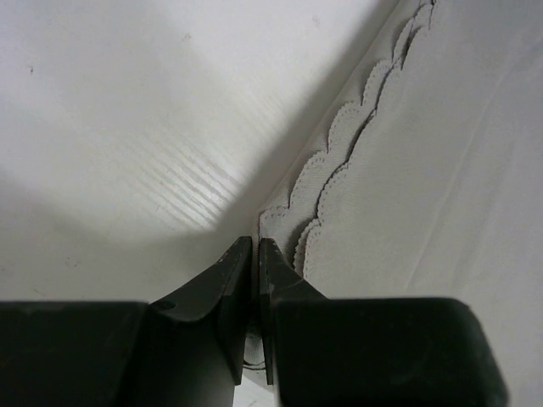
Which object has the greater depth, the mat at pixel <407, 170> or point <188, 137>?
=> The mat at pixel <407, 170> is further away.
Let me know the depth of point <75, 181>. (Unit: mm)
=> Looks like 126mm.
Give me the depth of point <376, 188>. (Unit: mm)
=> Estimated at 193mm.
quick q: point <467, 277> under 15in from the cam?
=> yes
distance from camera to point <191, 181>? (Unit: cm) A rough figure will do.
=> About 15cm.
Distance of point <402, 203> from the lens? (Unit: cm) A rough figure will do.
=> Depth: 21cm.
